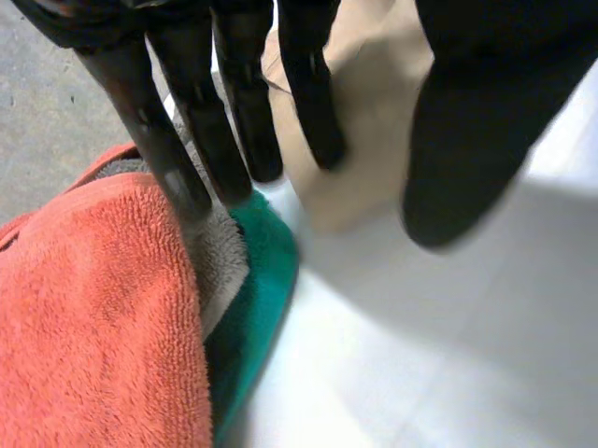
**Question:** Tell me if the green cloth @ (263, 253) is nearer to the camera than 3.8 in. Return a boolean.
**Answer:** False

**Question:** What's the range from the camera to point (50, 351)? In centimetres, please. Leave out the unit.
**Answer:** 16.0

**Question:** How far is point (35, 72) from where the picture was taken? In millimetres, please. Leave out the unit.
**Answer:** 459

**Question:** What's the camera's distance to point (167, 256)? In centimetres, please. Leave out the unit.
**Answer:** 15.1

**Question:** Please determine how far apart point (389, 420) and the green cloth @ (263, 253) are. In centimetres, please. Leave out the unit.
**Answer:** 9.4

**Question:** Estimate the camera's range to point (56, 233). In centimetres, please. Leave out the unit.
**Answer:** 16.0

